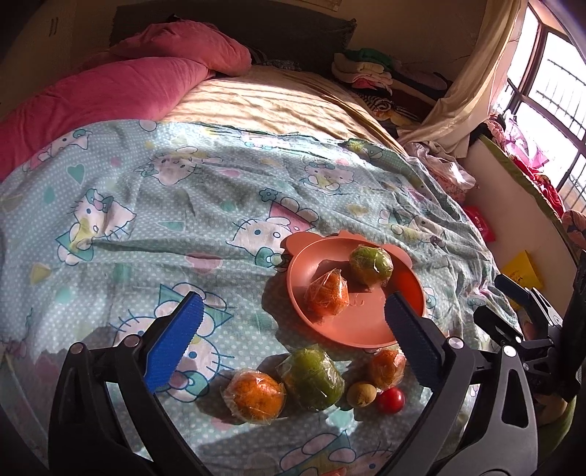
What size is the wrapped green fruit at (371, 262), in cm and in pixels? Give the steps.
Actual span ≈ 4.5 cm
Endpoints: (359, 283), (381, 248)
Span in pixels = √((381 - 359)² + (283 - 248)²) = 41 px
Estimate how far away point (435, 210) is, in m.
0.391
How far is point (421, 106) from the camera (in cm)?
127.4
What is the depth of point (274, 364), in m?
0.163
